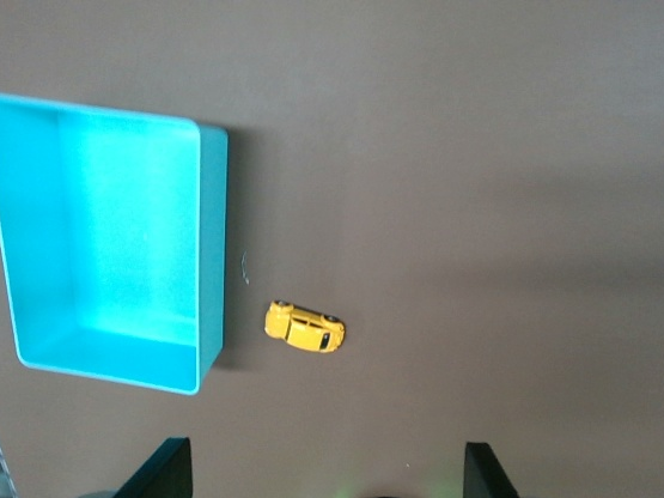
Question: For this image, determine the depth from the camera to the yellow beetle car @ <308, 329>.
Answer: about 59.7 cm

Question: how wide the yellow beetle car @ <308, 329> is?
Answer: about 5.1 cm

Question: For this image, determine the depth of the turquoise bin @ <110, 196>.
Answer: about 60.1 cm

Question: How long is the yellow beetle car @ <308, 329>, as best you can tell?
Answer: about 10.6 cm

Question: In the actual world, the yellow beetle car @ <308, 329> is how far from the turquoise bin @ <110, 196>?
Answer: about 31.1 cm

